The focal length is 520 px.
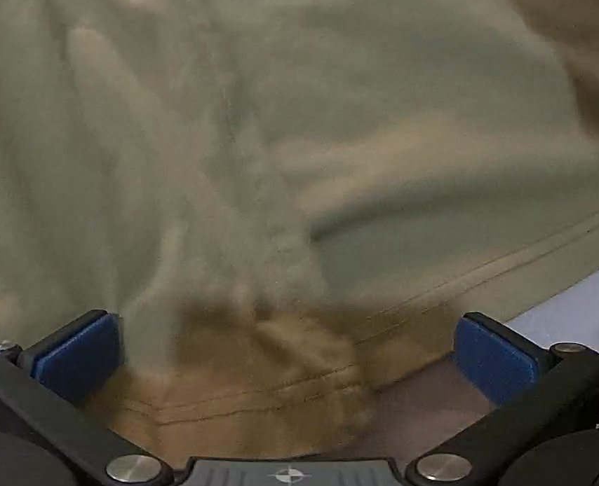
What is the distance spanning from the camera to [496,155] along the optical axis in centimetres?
17.3

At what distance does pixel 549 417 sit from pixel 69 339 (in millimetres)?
97

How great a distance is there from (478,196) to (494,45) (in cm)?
6.5

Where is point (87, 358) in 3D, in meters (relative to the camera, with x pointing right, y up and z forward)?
(-0.049, -0.028, 0.114)

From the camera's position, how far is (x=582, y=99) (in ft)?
0.62

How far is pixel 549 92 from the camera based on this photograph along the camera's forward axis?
18.6cm

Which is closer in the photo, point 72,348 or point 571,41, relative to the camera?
point 72,348

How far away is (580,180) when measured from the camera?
178mm

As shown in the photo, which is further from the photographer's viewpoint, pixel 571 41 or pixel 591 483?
pixel 571 41

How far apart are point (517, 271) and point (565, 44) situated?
0.11 metres

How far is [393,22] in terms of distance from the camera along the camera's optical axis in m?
0.18

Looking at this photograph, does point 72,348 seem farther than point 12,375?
Yes

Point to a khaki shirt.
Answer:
(285, 42)

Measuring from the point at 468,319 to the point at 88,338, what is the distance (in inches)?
3.64

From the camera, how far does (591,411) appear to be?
84 millimetres

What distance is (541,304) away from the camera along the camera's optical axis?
166mm

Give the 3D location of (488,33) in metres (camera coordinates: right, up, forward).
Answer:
(0.075, 0.082, 0.187)

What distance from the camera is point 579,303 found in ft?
0.55
